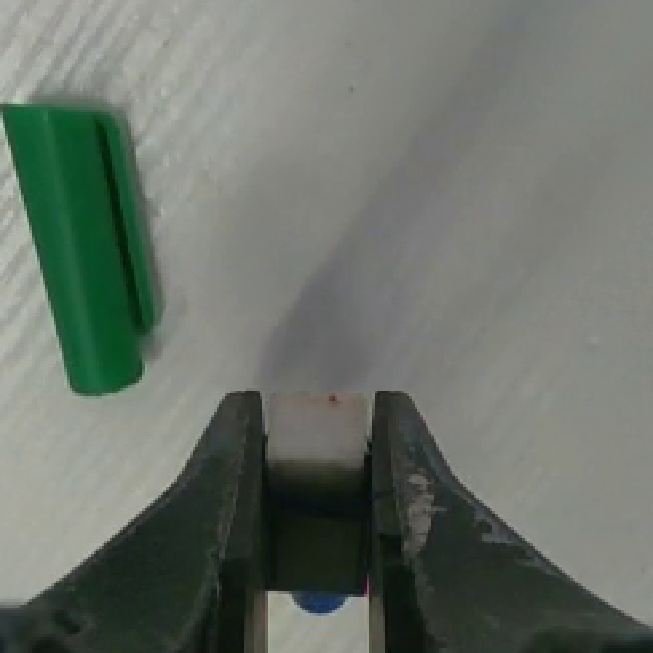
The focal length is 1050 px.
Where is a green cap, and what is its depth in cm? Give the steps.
Pixel: (73, 164)
Edge pixels: (59, 105), (129, 383)
Span in the image = sqrt((129 - 59)^2 + (383 - 105)^2) = 287 px
Physical span ≈ 4.0 cm
Distance from the camera = focal length * physical span / span in the image = 1050 * 4.0 / 287 = 14.6 cm
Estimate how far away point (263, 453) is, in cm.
12.3
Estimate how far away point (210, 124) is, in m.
0.147
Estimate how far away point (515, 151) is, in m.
0.151
